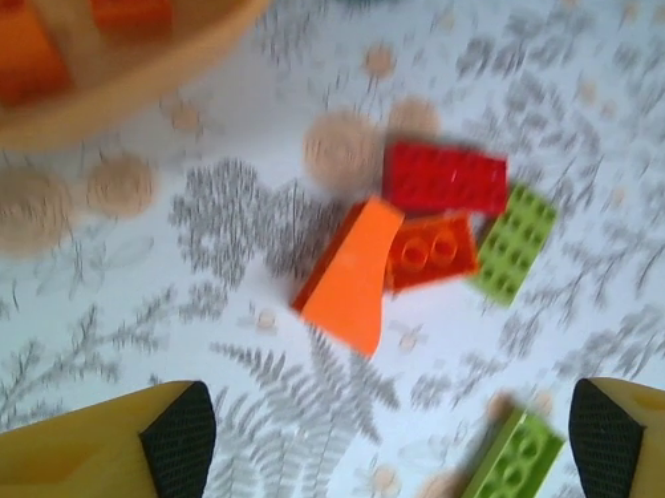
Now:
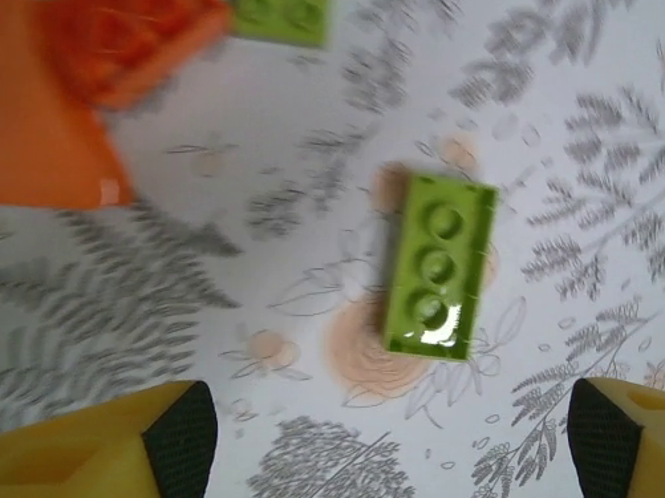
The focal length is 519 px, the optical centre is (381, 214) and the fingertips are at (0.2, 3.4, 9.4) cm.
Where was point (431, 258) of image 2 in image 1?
[511, 466]
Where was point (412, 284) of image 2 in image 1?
[490, 478]
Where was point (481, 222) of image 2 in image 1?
[545, 456]
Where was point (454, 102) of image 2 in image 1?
[553, 371]
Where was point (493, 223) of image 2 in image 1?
[554, 461]
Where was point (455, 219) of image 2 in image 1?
[532, 447]
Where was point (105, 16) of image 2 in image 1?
[416, 246]
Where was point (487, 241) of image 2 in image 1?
[547, 470]
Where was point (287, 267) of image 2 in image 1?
[419, 430]
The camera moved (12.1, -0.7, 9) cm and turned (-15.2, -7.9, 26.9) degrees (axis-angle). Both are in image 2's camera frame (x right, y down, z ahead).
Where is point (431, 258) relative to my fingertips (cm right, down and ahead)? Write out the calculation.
Match in image 1: (511, 466)
Lens distortion: small
With the camera's turn undone = (511, 466) rotated by (15.2, 7.9, -26.9) degrees = (645, 227)
Shift in x = 645 - 431 = 214 px
Pixels from centre = 645 - 381 = 264 px
Depth = (focal length * move right - pixels from centre * move ahead) / shift = (519 * 12.1 - 264 * 9) / 214 = (6279.9 - 2376) / 214 = 3903.9 / 214 = 18.2 cm
Right of the camera = (x - centre x) * depth / focal length = (431 - 381) * 18.2 / 519 = 1.8 cm
Down from the camera = (y - centre y) * depth / focal length = (258 - 214) * 18.2 / 519 = 1.5 cm
From the fingertips = (right, down, depth) - fingertips = (1.8, 1.5, 18.2) - (0.2, 3.4, 9.4) = (1.6, -1.9, 8.8) cm
Is that point where the fingertips would close? no
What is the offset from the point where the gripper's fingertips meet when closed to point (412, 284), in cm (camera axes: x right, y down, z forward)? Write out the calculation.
Match in image 1: (490, 478)
Lens distortion: small
With the camera's turn undone = (490, 478) rotated by (15.2, 7.9, -26.9) degrees = (629, 246)
Shift in x = 629 - 412 = 217 px
Pixels from centre = 629 - 381 = 248 px
Depth = (focal length * move right - pixels from centre * move ahead) / shift = (519 * 12.1 - 248 * 9) / 217 = (6279.9 - 2232) / 217 = 4047.9 / 217 = 18.7 cm
Right of the camera = (x - centre x) * depth / focal length = (412 - 381) * 18.7 / 519 = 1.1 cm
Down from the camera = (y - centre y) * depth / focal length = (284 - 214) * 18.7 / 519 = 2.5 cm
From the fingertips = (right, down, depth) - fingertips = (1.1, 2.5, 18.7) - (0.2, 3.4, 9.4) = (0.9, -0.9, 9.3) cm
Is that point where the fingertips would close? no
